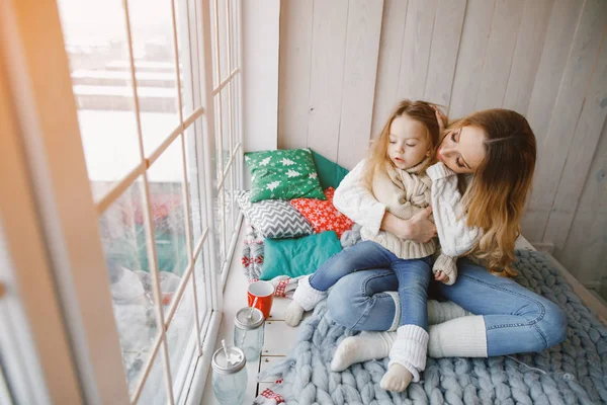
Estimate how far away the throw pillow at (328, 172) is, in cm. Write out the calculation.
Edge pixels: (311, 151), (348, 172)
Real size ≈ 22.1 cm
Size in the image = √((348 − 311)² + (172 − 151)²) = 43 px
Focal length ≈ 430 px
Depth = focal length × real size / size in the image = 430 × 22.1 / 43 = 221.0 cm
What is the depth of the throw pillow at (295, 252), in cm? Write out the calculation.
Edge pixels: (263, 260), (341, 250)
Real size ≈ 31.9 cm
Size in the image = √((341 − 263)² + (260 − 250)²) = 79 px
Depth = focal length × real size / size in the image = 430 × 31.9 / 79 = 173.6 cm
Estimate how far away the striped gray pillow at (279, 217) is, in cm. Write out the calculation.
Edge pixels: (240, 210), (313, 228)
Real size ≈ 32.2 cm
Size in the image = √((313 − 240)² + (228 − 210)²) = 75 px
Depth = focal length × real size / size in the image = 430 × 32.2 / 75 = 184.6 cm
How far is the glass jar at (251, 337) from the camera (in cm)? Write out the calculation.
Edge pixels: (249, 307), (247, 361)
Real size ≈ 16.1 cm
Size in the image = √((249 − 247)² + (361 − 307)²) = 54 px
Depth = focal length × real size / size in the image = 430 × 16.1 / 54 = 128.2 cm
